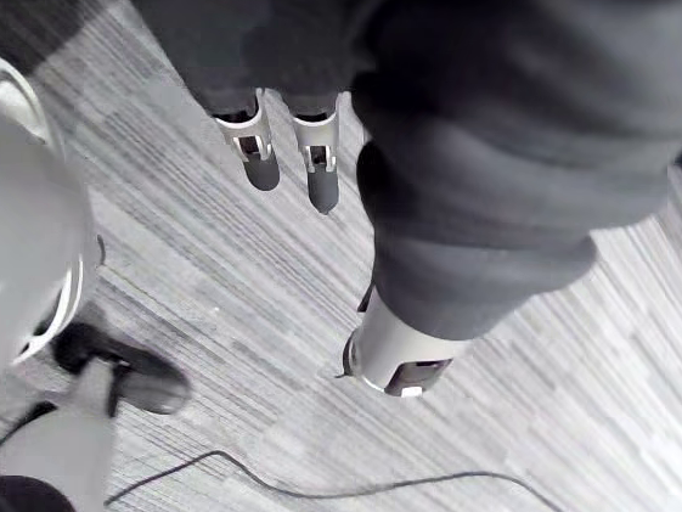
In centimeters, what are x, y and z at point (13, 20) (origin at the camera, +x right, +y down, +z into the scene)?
(-38.4, -27.8, 45.0)

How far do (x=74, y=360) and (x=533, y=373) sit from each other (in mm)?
822

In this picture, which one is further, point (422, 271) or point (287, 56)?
point (287, 56)

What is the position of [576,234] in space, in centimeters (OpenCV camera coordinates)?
(4.2, -0.4, 6.3)

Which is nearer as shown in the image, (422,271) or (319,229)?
(422,271)

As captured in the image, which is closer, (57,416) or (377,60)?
(377,60)

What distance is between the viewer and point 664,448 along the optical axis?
3.050ft

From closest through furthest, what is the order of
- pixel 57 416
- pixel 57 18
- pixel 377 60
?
pixel 377 60, pixel 57 416, pixel 57 18

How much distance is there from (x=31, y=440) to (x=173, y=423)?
0.29 meters

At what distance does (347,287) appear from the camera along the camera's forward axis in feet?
2.06

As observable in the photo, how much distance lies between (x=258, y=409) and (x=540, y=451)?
2.122ft

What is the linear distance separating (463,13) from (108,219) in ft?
1.86

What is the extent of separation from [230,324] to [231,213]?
171 millimetres

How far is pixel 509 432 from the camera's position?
2.544 feet

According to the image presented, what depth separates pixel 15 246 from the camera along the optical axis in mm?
174

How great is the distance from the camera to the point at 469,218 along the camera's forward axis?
0.06m

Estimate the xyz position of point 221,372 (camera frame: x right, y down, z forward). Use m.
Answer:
(-0.185, 0.183, 0.589)

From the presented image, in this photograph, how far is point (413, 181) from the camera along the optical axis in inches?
2.45

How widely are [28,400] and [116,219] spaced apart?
0.27 metres

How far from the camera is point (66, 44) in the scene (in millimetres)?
468

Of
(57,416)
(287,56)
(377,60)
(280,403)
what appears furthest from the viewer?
(280,403)

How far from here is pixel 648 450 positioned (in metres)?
0.91

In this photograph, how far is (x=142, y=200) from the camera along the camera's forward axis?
0.52 metres
